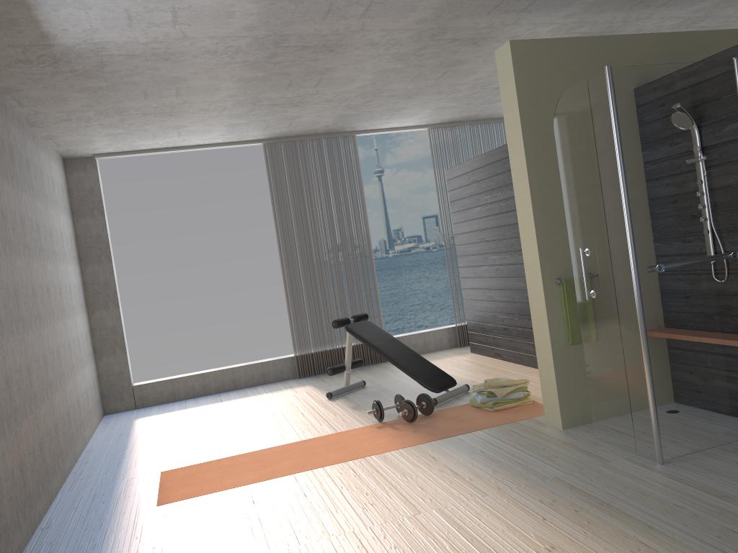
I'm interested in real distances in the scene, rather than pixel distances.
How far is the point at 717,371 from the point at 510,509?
139cm

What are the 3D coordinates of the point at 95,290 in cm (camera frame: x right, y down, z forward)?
(-292, 15, 683)

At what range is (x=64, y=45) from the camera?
374 centimetres

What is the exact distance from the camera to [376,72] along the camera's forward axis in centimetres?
522

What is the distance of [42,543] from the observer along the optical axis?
348 cm

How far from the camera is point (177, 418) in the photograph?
243 inches

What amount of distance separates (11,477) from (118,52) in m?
2.55

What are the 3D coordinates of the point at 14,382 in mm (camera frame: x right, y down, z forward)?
(-2057, 616, 3704)

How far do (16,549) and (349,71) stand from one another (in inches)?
154

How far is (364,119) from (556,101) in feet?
10.4

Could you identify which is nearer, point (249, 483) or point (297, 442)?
point (249, 483)

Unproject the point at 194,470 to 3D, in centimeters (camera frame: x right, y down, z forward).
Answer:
(-120, 134, 440)

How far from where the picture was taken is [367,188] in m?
37.5

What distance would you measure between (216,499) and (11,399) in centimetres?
129

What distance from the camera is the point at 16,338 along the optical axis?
3.89m

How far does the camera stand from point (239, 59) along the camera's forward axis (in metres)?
4.42

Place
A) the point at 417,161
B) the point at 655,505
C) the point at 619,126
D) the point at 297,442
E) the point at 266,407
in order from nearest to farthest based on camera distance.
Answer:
the point at 655,505 < the point at 619,126 < the point at 297,442 < the point at 266,407 < the point at 417,161

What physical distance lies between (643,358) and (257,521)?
2.18 m

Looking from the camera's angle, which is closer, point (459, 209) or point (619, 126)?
point (619, 126)

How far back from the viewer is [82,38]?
3.67 metres

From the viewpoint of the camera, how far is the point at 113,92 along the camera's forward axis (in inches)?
187

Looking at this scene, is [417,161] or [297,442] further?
[417,161]

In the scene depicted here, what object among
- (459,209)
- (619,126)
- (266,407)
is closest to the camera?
(619,126)
